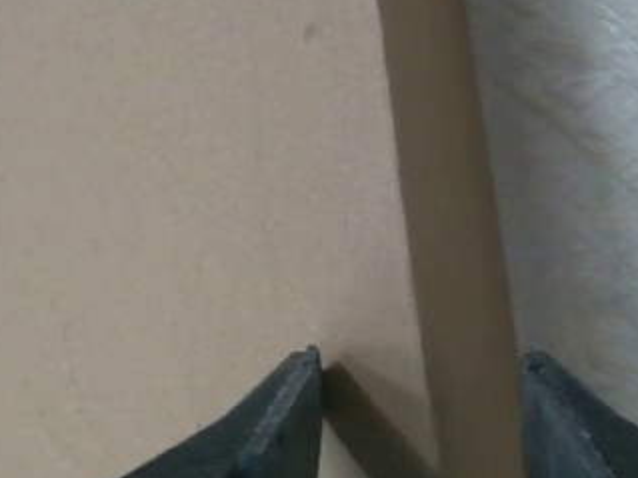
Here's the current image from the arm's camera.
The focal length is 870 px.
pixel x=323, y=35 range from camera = 6.1 in.
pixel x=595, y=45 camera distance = 7.3 in.
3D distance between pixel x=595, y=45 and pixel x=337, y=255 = 3.1 in.
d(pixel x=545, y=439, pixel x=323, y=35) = 3.2 in.
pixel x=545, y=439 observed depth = 4.3 in.
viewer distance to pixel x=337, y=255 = 6.1 in.
